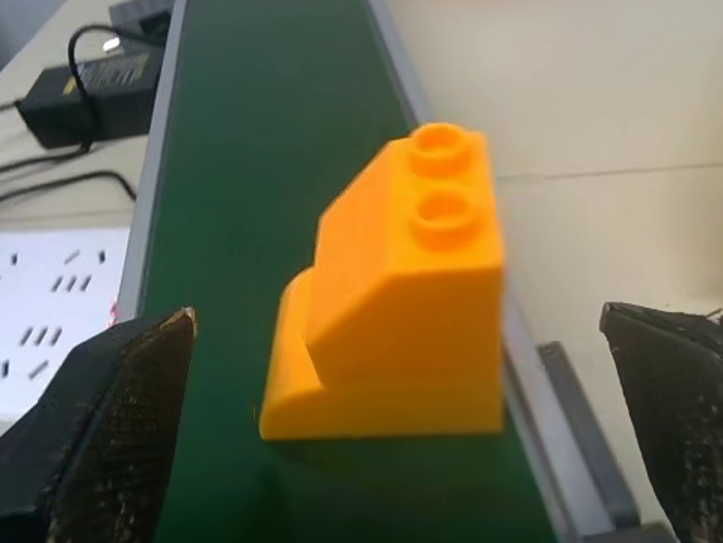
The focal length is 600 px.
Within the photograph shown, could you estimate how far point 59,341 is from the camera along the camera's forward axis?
0.235m

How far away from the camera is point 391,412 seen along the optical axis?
0.351 feet

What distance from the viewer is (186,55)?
266 millimetres

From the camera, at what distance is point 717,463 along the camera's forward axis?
0.072 metres

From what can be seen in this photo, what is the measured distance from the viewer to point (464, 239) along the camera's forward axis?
7.9 cm

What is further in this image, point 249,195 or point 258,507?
point 249,195

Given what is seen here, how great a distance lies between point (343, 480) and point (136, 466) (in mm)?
49

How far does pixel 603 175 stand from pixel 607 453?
0.614 ft

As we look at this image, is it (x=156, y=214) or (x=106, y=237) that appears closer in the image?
(x=156, y=214)

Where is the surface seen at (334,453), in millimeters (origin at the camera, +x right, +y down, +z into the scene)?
(-5, 35, 116)

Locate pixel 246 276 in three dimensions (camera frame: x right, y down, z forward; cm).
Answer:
(-3.0, 0.1, 15.4)

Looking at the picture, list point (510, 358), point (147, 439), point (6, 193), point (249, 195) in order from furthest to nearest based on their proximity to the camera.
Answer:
point (6, 193), point (249, 195), point (510, 358), point (147, 439)

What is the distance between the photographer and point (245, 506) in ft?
0.361

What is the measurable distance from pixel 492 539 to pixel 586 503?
1.8 cm

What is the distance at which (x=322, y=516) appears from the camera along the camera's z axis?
0.108 m

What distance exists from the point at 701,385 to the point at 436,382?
0.129 ft

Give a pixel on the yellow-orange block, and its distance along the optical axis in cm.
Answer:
(397, 299), 8.2 cm

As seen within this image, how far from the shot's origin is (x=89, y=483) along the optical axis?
0.202 ft
